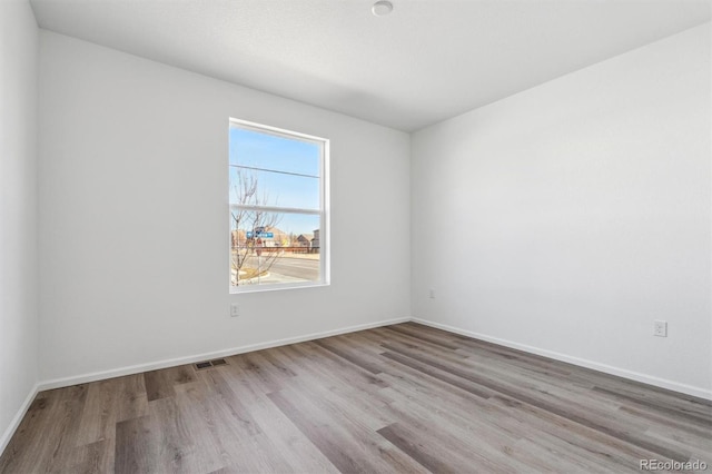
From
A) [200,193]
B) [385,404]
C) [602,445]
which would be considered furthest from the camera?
[200,193]

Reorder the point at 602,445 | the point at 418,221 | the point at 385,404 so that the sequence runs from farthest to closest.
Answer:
the point at 418,221 > the point at 385,404 > the point at 602,445

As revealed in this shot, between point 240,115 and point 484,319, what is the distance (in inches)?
134

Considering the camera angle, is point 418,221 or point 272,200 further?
point 418,221

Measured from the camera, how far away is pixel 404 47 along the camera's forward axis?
2.70 meters

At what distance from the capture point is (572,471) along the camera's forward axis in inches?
63.1

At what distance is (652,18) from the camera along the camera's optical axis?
2.34m

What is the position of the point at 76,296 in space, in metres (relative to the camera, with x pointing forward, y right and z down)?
(2.57, -2.14, 0.45)

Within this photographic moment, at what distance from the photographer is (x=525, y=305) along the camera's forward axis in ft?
11.2

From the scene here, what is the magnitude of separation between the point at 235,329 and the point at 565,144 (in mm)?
3602

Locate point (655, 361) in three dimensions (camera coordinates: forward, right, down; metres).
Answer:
(2.59, 2.31, 0.95)

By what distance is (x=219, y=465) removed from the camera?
1636mm

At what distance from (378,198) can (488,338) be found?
2140mm

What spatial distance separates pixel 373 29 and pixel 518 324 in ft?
10.0

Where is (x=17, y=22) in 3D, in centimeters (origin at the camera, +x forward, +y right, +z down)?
(198, -200, -126)

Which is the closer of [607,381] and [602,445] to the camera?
[602,445]

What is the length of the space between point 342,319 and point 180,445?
2396mm

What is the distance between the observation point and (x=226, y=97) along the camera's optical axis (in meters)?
3.27

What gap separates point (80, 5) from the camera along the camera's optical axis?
2.24m

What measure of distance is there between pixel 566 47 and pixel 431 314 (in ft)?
10.4

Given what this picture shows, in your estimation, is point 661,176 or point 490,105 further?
point 490,105

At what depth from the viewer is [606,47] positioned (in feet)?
8.82

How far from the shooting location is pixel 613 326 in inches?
111
